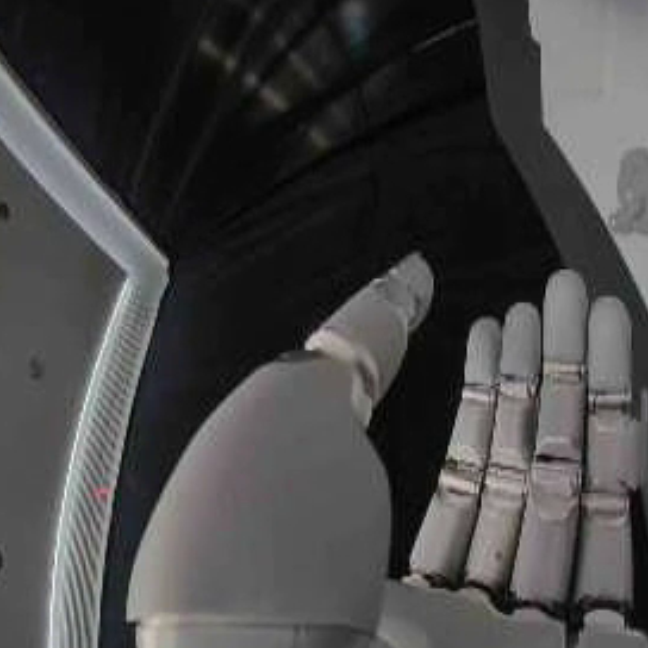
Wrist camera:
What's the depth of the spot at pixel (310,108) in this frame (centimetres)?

119.5 cm

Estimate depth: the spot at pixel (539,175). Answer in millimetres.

403 mm

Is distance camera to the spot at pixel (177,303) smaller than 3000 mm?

yep

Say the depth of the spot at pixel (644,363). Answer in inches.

8.1 in

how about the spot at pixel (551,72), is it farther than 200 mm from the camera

yep

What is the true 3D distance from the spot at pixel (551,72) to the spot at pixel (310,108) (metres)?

1.056 m

